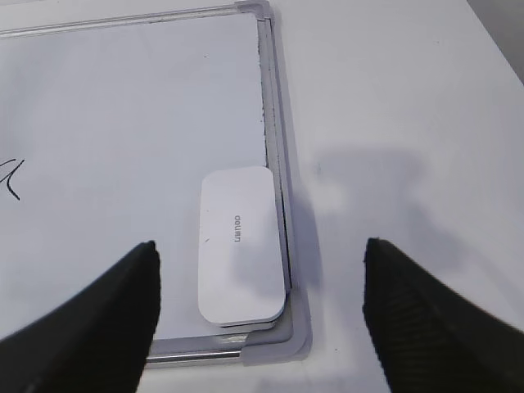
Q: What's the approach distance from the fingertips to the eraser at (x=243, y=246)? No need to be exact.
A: 0.15 m
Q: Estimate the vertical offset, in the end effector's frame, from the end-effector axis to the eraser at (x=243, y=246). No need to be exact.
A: 0.09 m down
